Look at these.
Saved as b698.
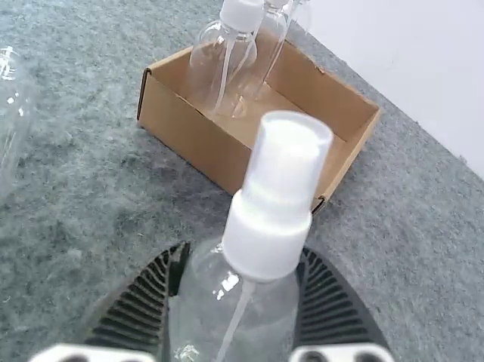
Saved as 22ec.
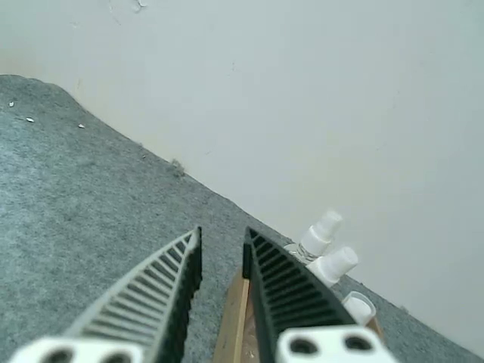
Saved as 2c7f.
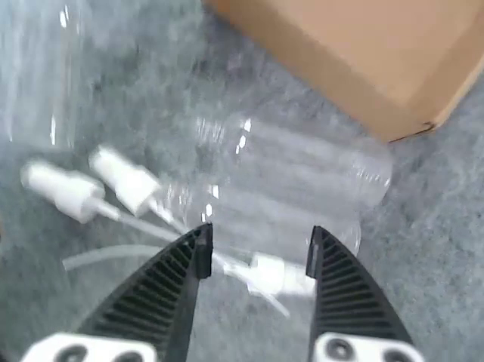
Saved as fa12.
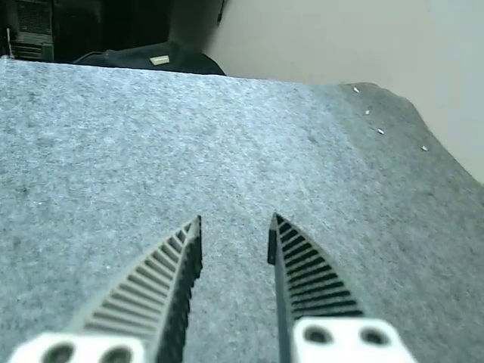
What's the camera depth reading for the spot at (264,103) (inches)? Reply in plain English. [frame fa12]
It's 13.5 in away.

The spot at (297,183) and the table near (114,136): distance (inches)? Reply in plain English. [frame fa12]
Around 6.1 in, point to point.

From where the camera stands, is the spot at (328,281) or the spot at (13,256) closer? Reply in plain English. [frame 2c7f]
The spot at (328,281) is closer.

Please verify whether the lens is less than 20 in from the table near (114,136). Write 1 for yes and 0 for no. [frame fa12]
1

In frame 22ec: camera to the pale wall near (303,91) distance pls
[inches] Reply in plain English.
Depth: 19.4 in.

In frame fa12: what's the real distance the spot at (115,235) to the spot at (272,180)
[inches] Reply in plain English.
Best guess: 5.1 in.

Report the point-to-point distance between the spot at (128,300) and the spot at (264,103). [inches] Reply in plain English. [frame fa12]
About 11.0 in, straight-line.

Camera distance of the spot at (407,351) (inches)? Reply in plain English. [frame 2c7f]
Approximately 2.9 in.

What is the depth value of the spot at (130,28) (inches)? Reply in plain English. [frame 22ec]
It's 20.8 in away.

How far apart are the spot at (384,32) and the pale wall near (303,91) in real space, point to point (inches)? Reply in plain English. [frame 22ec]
About 4.8 in.

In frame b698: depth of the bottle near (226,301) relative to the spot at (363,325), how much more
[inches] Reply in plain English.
The gap is 1.0 in.

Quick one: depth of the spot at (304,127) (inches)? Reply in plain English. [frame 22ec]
Looks like 20.2 in.

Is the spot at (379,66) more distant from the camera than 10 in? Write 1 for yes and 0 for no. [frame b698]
1

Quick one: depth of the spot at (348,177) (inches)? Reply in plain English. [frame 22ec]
About 20.7 in from the camera.

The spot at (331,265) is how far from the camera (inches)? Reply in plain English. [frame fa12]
4.0 in, roughly.

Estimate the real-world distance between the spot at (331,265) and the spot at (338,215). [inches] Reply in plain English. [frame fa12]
7.7 in or so.

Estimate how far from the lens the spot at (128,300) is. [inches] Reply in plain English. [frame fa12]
About 3.5 in.

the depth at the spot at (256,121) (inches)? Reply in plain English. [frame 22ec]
That's 21.0 in.

